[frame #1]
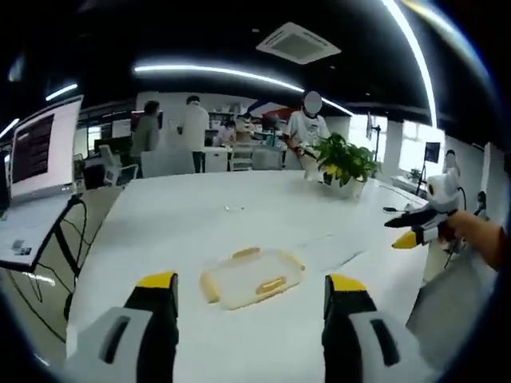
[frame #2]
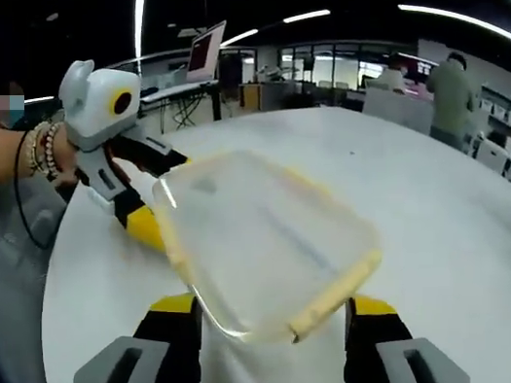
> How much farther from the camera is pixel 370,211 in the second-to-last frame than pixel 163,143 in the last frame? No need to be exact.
44 centimeters
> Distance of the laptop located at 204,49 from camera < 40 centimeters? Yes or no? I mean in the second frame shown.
no
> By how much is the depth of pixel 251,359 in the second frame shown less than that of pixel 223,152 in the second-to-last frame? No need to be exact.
290 centimeters
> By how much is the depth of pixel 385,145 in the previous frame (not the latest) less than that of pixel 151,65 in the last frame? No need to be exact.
97 centimeters
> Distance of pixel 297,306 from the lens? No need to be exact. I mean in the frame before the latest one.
24 centimeters
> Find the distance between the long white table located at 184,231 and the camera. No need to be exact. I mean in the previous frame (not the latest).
43 centimeters
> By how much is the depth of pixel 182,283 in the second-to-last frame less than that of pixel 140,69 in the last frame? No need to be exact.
472 centimeters
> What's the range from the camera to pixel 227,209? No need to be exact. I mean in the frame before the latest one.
59 centimeters
